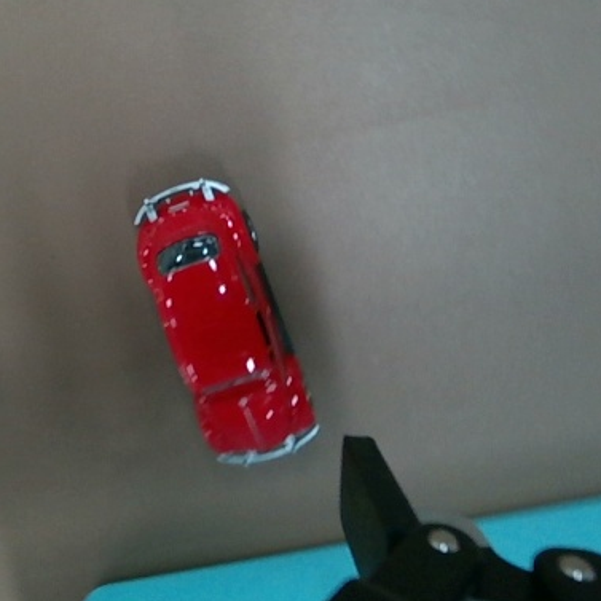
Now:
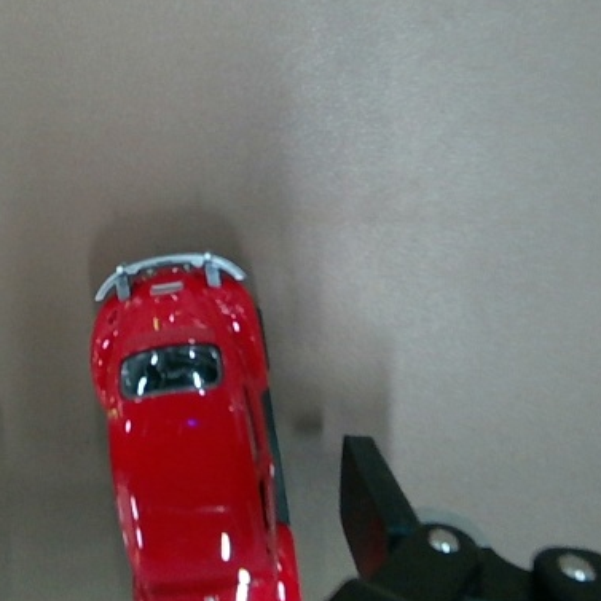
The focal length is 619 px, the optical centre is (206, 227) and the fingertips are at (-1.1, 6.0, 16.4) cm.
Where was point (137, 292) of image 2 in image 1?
[161, 214]
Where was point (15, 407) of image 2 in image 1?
[100, 312]
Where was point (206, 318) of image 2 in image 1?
[206, 218]
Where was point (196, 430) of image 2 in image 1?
[209, 287]
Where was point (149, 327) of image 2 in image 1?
[170, 231]
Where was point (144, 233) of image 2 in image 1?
[159, 176]
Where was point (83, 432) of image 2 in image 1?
[145, 318]
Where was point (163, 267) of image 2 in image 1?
[174, 194]
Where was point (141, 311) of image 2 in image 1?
[164, 224]
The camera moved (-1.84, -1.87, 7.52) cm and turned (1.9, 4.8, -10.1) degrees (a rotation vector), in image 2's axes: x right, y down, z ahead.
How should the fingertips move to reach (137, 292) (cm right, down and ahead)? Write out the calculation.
Match in image 1: (161, 214)
Lens distortion: small
Without the rotation = (161, 214) rotated by (-1.9, -4.8, 10.1) degrees = (110, 222)
Shift in y = 222 - 292 = -70 px
Pixels from centre = 222 - 227 = -5 px
Depth = (focal length · move down - pixels from centre · move ahead) / shift = (619 · (-1.87) - (-5) · 7.52) / (-70) = (-1157.53 - (-37.6)) / (-70) = -1119.93 / (-70) = 16.0 cm
Right of the camera = (x - centre x) · depth / focal length = (137 - 206) · 16.0 / 619 = -1.8 cm
Down from the camera = (y - centre y) · depth / focal length = (292 - 227) · 16.0 / 619 = 1.7 cm
From the fingertips = (right, down, depth) - fingertips = (-1.8, 1.7, 16.0) - (-1.1, 6.0, 16.4) = (-0.7, -4.3, -0.4) cm
Between the fingers? no
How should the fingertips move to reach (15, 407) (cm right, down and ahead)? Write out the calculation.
Match in image 1: (100, 312)
Lens distortion: small
Without the rotation = (100, 312) rotated by (-1.9, -4.8, 10.1) degrees = (30, 310)
Shift in y = 310 - 407 = -97 px
Pixels from centre = 310 - 227 = 83 px
Depth = (focal length · move down - pixels from centre · move ahead) / shift = (619 · (-1.87) - 83 · 7.52) / (-97) = (-1157.53 - 624.16) / (-97) = -1781.69 / (-97) = 18.4 cm
Right of the camera = (x - centre x) · depth / focal length = (15 - 206) · 18.4 / 619 = -5.7 cm
Down from the camera = (y - centre y) · depth / focal length = (407 - 227) · 18.4 / 619 = 5.4 cm
From the fingertips = (right, down, depth) - fingertips = (-5.7, 5.4, 18.4) - (-1.1, 6.0, 16.4) = (-4.6, -0.6, 2.0) cm
Between the fingers? no
